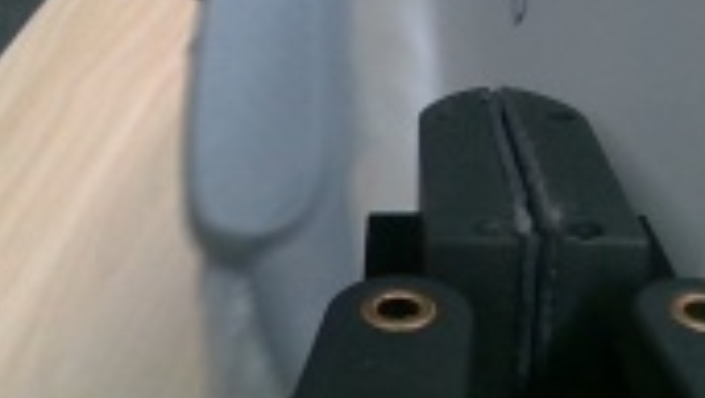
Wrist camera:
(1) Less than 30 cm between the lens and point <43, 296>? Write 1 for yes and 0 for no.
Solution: 0
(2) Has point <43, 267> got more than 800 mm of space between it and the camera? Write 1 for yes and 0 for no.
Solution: 0
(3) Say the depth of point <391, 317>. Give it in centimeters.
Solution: roughly 7.5 cm
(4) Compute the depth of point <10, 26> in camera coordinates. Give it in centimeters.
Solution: roughly 129.7 cm
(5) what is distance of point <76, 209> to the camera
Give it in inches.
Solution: roughly 17.4 in
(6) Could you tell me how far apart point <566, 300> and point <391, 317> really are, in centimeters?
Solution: roughly 1.8 cm
